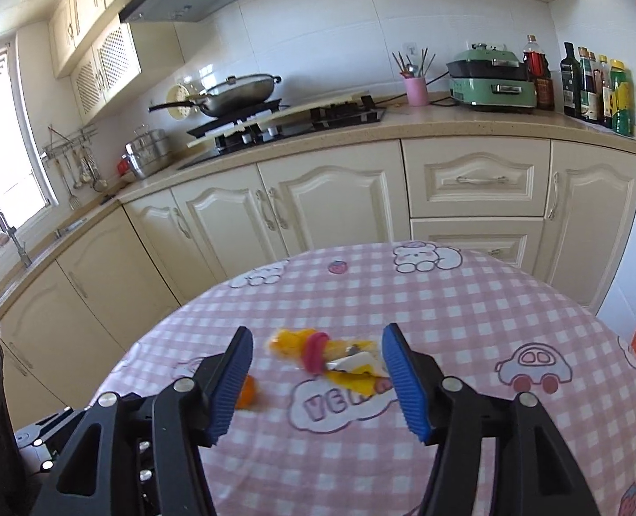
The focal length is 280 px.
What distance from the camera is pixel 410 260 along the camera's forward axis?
295 millimetres

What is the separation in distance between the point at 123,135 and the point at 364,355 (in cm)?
210.4

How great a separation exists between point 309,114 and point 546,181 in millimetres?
818

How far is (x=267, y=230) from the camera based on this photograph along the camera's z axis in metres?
0.887

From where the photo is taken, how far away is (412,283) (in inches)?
10.42

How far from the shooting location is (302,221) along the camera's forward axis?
0.824m

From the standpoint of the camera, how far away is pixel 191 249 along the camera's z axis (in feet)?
3.531

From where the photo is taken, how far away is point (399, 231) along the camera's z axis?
2.446 ft

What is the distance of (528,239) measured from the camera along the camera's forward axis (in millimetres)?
614

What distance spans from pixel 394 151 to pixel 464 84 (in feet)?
1.114

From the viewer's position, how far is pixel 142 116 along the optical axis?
134.9cm

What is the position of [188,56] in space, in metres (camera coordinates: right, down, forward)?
(-0.696, -1.091, 1.069)

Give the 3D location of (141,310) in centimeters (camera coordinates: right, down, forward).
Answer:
(-87.8, 26.0, 114.7)

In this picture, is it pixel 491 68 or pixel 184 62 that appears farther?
pixel 184 62

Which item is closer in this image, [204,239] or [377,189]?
[377,189]

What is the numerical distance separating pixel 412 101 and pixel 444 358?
3.156 feet

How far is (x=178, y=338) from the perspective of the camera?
0.926 feet

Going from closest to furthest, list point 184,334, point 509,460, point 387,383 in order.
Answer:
point 509,460, point 387,383, point 184,334

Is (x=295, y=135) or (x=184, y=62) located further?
(x=184, y=62)

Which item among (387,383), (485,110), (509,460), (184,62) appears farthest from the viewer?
(184,62)

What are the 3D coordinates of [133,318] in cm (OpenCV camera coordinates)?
(-89.7, 29.4, 110.2)

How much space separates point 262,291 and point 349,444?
0.201 m

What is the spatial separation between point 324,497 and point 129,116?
6.952 ft
